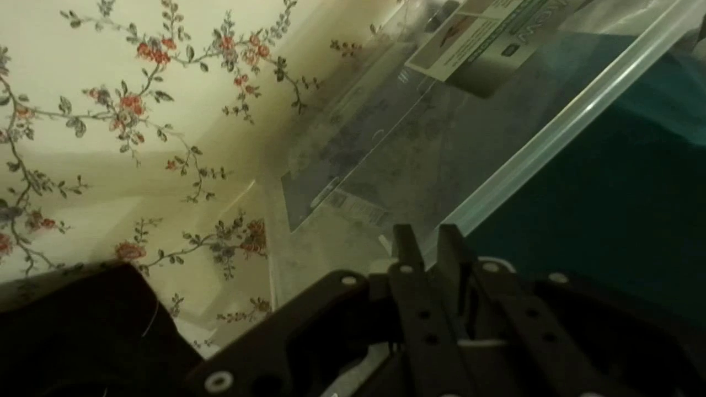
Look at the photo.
The range from the camera to the surface at (x=104, y=379) is 0.339 meters.
Comparing the surface at (x=400, y=350) and the surface at (x=440, y=275), the smaller distance from the camera belongs to the surface at (x=400, y=350).
The camera sees the surface at (x=138, y=296) at a depth of 0.413 meters.
The distance from the camera to the surface at (x=346, y=20) is 0.407 meters.
Along the camera's viewing axis, the surface at (x=135, y=327) is 0.392 meters out.
Measured in 3D, the distance from the surface at (x=295, y=336) to the surface at (x=400, y=350) is 0.025 meters.
